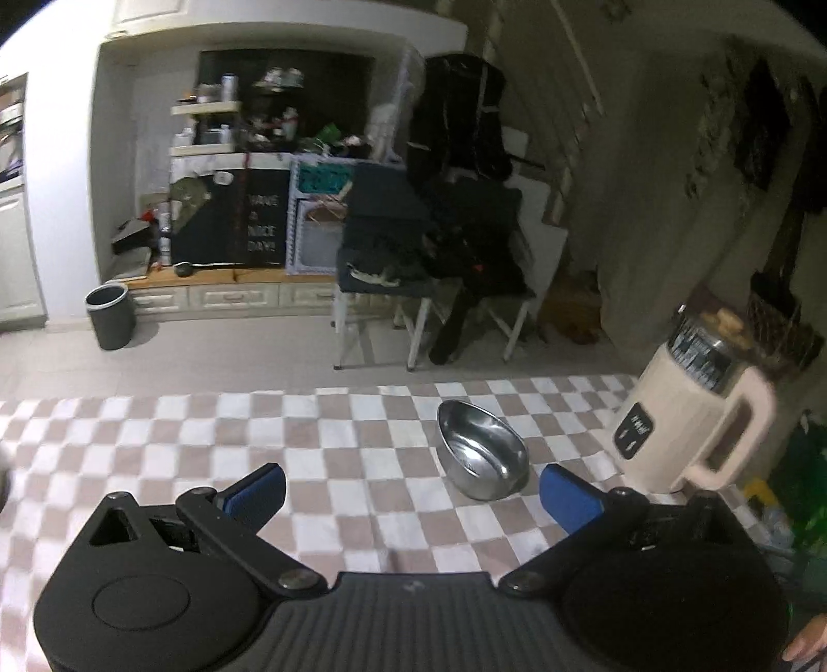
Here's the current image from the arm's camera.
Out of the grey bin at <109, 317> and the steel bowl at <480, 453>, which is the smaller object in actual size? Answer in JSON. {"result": "steel bowl"}
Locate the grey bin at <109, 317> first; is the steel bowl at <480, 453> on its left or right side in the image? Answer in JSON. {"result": "right"}
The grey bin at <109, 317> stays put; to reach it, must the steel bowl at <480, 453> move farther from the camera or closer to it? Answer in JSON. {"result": "farther"}
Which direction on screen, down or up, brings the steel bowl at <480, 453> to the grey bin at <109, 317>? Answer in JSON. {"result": "up"}
